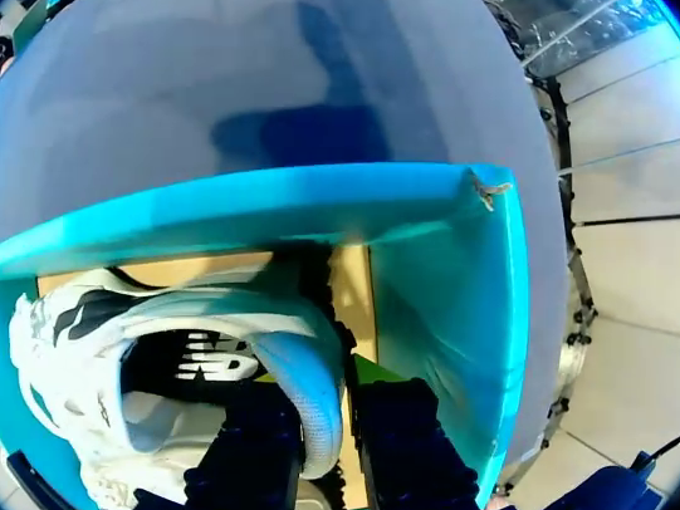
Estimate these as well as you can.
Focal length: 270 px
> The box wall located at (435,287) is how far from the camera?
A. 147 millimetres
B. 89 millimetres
B
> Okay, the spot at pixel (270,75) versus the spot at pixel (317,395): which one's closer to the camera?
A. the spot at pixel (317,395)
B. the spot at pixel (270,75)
A
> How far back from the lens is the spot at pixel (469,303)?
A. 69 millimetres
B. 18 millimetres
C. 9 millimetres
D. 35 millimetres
A
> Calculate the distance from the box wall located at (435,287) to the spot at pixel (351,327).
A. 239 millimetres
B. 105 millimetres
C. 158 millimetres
B
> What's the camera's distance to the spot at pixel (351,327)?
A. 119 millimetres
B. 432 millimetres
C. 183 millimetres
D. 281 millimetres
C
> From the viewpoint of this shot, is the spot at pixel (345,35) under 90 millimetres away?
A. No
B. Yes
A
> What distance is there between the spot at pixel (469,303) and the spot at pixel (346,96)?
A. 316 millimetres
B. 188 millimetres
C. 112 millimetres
B
